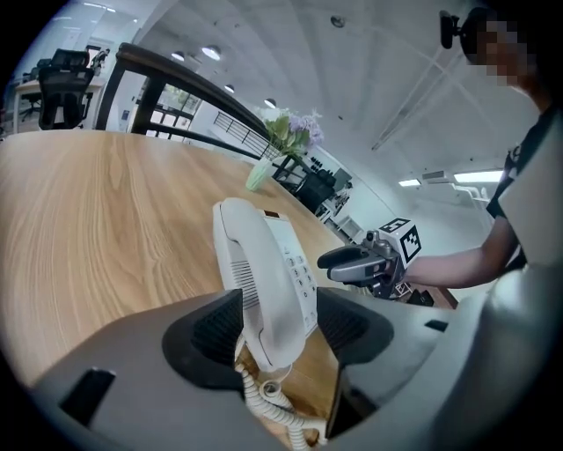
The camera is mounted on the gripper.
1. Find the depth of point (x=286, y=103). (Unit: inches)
168.9 in.
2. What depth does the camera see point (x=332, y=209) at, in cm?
233.2 cm.
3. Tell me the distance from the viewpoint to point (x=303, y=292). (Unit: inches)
7.7 in.
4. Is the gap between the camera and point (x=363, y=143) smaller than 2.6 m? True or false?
False.
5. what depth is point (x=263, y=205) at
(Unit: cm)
44.1 cm.
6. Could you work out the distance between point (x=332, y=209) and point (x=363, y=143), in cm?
405.3 cm.
